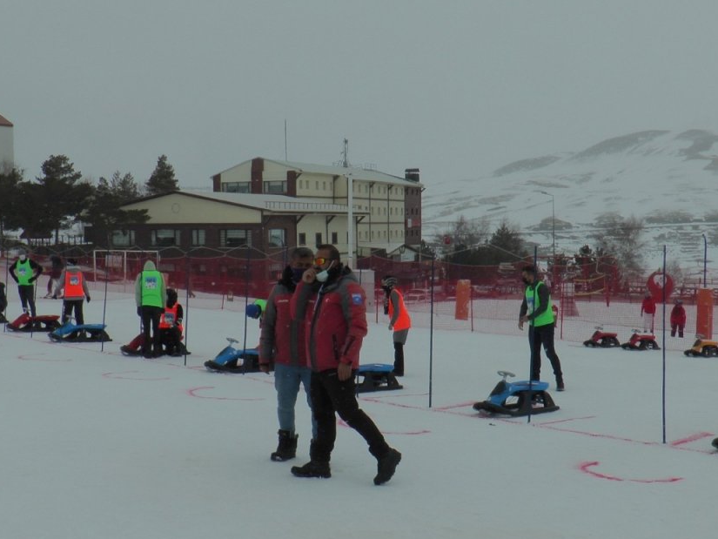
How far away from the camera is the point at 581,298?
106 ft

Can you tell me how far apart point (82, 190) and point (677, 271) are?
115ft

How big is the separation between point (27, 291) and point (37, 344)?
10.7 feet

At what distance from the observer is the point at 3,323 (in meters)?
20.7

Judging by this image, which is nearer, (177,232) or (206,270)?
(206,270)

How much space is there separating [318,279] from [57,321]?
44.2ft

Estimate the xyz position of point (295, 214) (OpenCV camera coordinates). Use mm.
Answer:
(-4292, -3710, 64400)

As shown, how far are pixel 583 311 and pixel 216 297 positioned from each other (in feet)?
41.1

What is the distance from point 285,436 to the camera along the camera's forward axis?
7.30 m

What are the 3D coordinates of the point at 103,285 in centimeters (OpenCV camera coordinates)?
(-987, 61, 3702)

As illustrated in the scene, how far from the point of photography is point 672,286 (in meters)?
28.5

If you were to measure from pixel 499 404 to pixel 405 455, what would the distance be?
2.62 m

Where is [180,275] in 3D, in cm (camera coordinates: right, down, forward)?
(-686, 23, 3681)

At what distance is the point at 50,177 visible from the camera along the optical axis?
58724mm

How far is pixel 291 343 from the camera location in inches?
274

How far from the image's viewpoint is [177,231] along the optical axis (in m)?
63.8

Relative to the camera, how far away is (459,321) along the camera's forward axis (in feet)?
86.2

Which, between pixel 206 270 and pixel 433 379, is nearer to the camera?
pixel 433 379

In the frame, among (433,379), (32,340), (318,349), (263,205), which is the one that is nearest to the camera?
(318,349)

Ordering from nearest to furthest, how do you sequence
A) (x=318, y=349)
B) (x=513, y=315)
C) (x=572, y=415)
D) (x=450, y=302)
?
(x=318, y=349)
(x=572, y=415)
(x=513, y=315)
(x=450, y=302)

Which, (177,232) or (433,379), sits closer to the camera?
(433,379)

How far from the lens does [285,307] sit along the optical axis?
7005mm

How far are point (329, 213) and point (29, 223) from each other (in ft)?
69.7
